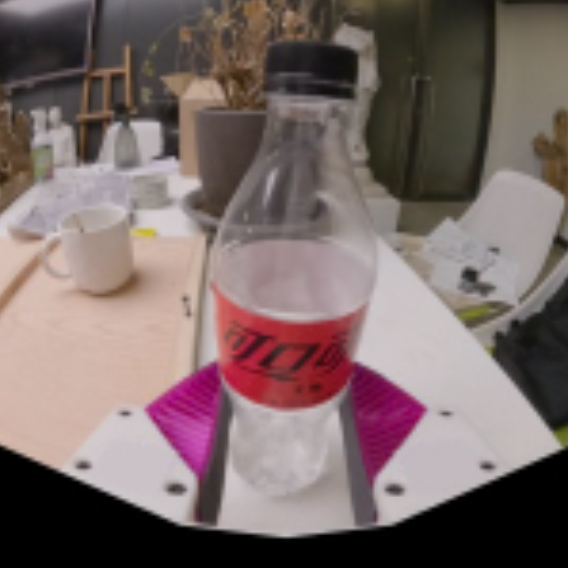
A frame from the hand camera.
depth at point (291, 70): 74 mm
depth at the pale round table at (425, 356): 312 mm
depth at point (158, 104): 2048 mm
